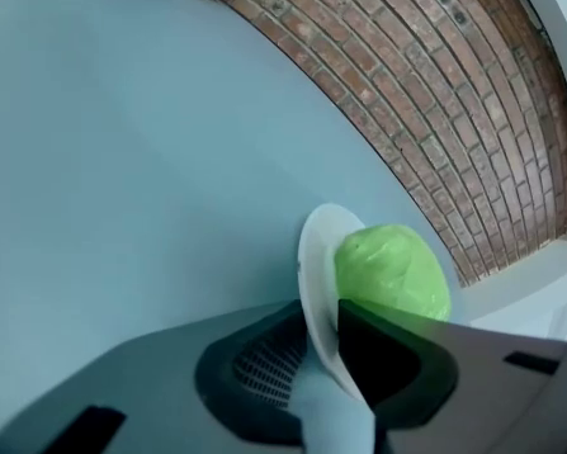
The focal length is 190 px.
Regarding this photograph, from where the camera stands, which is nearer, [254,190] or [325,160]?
[254,190]

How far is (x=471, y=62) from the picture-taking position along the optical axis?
23.5cm

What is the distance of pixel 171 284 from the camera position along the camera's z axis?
3.36 inches

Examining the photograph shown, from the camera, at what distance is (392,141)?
464 millimetres

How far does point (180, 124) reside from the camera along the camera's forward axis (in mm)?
126

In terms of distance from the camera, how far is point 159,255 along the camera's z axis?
8.7 centimetres

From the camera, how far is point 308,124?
0.274 m

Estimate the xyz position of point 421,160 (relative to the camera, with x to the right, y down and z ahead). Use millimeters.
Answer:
(414, -201, 460)

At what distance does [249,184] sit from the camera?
0.144 m

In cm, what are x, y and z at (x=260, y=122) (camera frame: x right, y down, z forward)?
(-2.8, -11.2, 19.2)

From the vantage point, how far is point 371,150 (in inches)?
18.41

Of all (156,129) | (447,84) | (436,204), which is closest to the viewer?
(156,129)

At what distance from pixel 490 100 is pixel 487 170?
0.227 metres

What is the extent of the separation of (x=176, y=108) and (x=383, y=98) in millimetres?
513

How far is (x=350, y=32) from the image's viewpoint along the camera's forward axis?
32.5 centimetres

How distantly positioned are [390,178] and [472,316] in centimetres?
83.5

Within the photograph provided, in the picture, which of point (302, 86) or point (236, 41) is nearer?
point (236, 41)

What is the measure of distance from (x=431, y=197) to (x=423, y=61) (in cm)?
42.7

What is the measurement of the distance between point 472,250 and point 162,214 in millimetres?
978

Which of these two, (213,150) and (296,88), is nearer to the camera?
(213,150)

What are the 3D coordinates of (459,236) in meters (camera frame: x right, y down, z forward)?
(0.683, 0.053, 0.555)

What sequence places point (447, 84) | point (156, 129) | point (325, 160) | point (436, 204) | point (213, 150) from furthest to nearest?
point (436, 204), point (447, 84), point (325, 160), point (213, 150), point (156, 129)

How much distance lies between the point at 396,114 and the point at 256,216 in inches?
20.61
